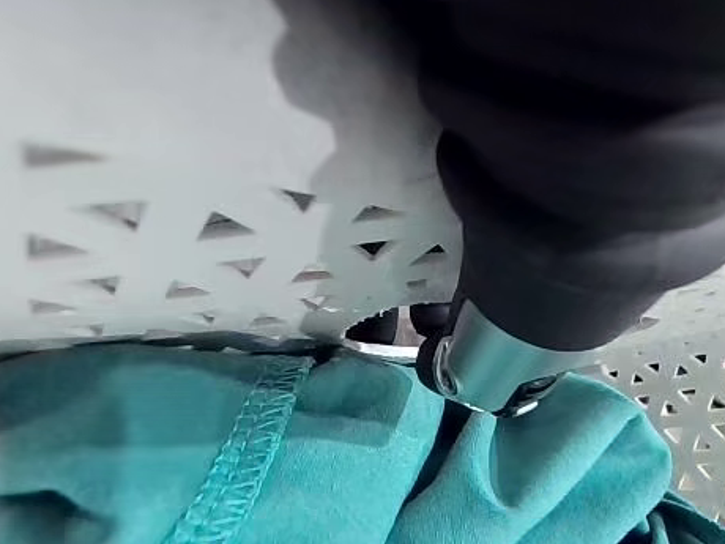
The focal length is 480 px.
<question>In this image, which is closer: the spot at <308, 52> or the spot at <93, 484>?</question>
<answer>the spot at <308, 52></answer>
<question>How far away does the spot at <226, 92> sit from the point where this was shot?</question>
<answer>6.4 cm</answer>
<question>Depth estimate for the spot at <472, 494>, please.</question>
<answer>11.6 cm</answer>
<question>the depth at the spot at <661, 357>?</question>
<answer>21.4 cm</answer>
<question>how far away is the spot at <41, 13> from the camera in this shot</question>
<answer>5.5 cm</answer>
